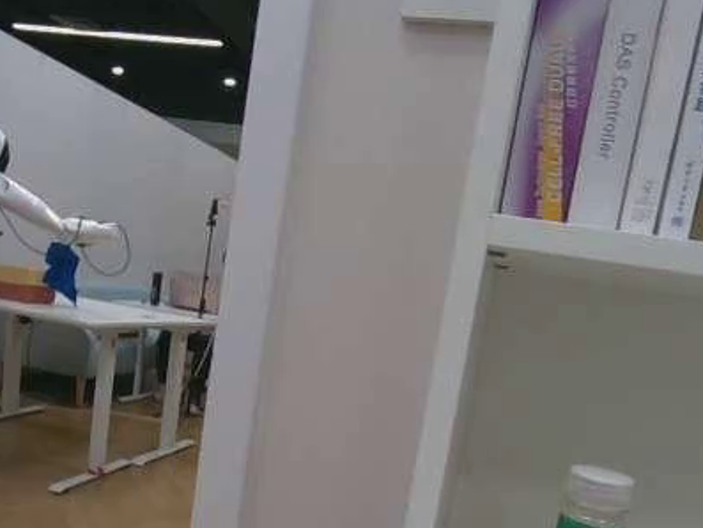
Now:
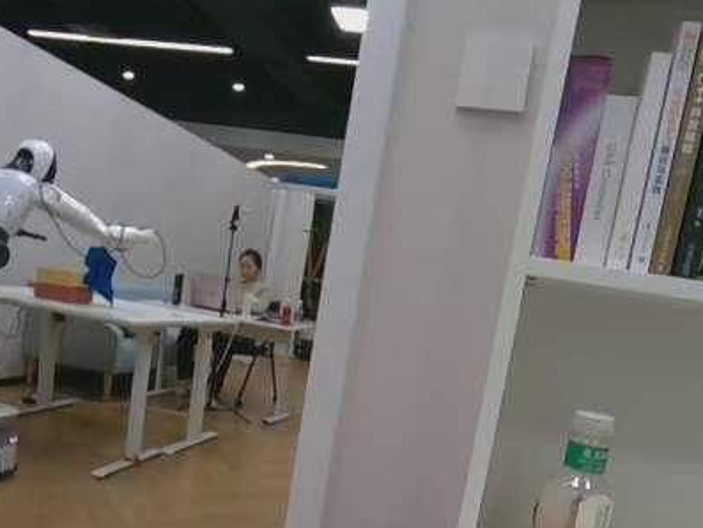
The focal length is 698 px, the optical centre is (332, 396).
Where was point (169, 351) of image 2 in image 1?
[147, 354]
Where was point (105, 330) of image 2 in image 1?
[77, 332]
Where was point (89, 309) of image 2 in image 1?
[50, 309]
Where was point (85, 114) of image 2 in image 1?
[58, 103]
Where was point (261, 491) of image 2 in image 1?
hidden
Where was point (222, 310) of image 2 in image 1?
[200, 311]
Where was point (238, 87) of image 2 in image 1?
[229, 82]
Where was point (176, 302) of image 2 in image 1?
[154, 302]
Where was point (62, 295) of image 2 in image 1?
[20, 294]
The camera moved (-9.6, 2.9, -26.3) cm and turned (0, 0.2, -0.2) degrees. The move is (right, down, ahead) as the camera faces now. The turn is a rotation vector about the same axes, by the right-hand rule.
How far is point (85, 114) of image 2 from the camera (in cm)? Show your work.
Match in image 1: (58, 103)
Lens distortion: small
With the camera's turn undone = (58, 103) rotated by (0, -0.2, 0.2) degrees = (56, 102)
Parallax in x = 56 - 85 = -29 px
Pixels from centre = 56 - 332 = -276 px
Depth = (focal length * move right - pixels from centre * move ahead) / parallax = (698 * (-9.6) - (-276) * (-26.3)) / (-29) = (-6700.8 - 7258.8) / (-29) = -13959.6 / (-29) = 481.4 cm
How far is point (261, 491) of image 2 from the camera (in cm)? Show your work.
Match in image 1: hidden, so can't triangulate
Estimated depth: about 332.5 cm
